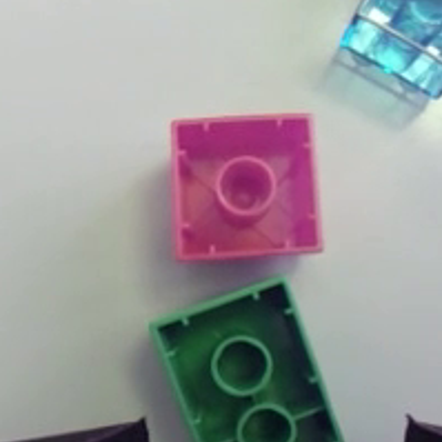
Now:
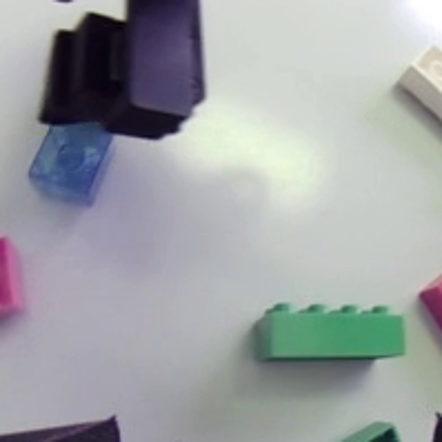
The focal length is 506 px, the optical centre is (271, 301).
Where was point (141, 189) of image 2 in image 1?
out of view
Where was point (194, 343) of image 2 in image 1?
out of view
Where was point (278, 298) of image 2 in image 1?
out of view
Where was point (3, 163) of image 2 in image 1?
out of view
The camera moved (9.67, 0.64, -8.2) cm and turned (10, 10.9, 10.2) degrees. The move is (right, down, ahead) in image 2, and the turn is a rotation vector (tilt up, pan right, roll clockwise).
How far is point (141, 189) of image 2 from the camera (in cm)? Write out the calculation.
In image 1: out of view, so can't triangulate
Depth ≈ 23.7 cm
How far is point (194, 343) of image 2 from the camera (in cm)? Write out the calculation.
In image 1: out of view, so can't triangulate
Depth ≈ 23.2 cm
